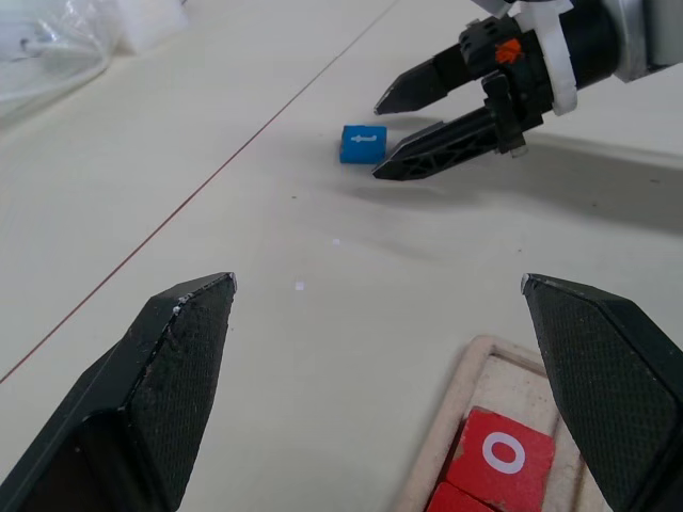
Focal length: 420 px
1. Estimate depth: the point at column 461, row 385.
15.9 cm
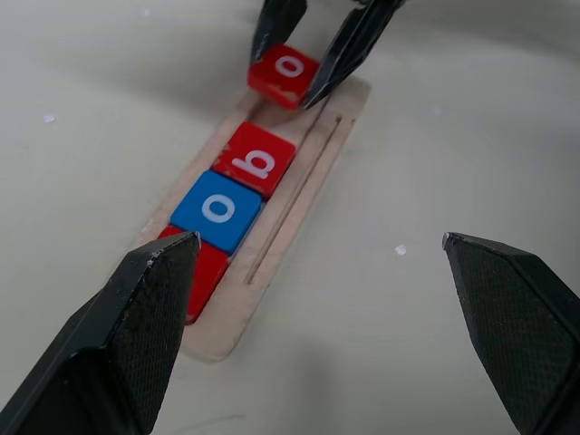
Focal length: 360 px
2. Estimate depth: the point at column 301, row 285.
14.4 cm
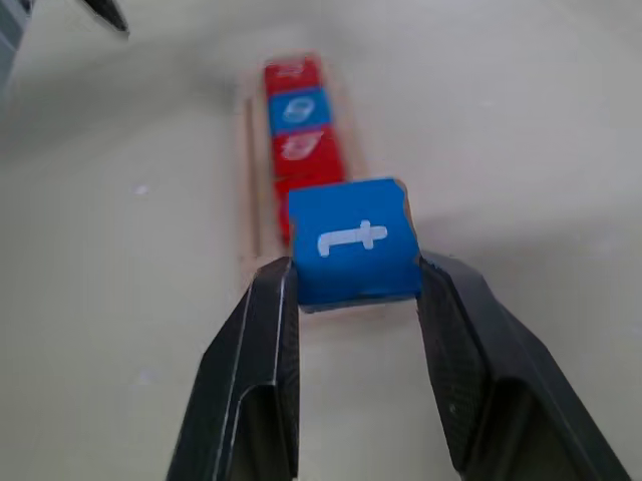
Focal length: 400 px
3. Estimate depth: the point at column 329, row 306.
9.3 cm
